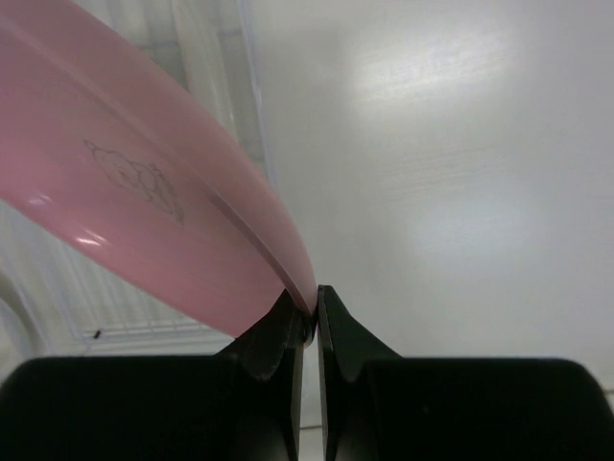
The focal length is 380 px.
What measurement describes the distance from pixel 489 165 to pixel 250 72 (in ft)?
0.80

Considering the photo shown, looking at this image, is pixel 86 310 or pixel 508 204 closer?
pixel 508 204

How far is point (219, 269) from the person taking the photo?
0.20 metres

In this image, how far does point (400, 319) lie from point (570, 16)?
1.086 ft

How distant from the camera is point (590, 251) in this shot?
15.64 inches

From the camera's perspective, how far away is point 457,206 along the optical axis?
1.262 ft

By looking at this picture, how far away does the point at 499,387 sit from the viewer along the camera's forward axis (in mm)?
32

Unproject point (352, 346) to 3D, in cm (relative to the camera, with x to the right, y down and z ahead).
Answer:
(0.9, 2.5, 8.4)

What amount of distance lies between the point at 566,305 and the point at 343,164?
0.30 metres

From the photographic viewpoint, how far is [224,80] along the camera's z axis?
347 millimetres

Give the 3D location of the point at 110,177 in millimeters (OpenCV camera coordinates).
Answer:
(-95, -27, 176)

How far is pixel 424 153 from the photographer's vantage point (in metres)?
0.36

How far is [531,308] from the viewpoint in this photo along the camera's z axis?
16.83 inches

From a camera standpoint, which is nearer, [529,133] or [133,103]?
[133,103]

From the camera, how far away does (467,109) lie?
1.143 ft

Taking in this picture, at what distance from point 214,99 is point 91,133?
0.22 metres

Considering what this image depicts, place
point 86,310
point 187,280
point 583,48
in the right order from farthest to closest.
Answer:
point 86,310
point 583,48
point 187,280

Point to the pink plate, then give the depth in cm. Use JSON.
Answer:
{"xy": [144, 192], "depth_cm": 17.7}
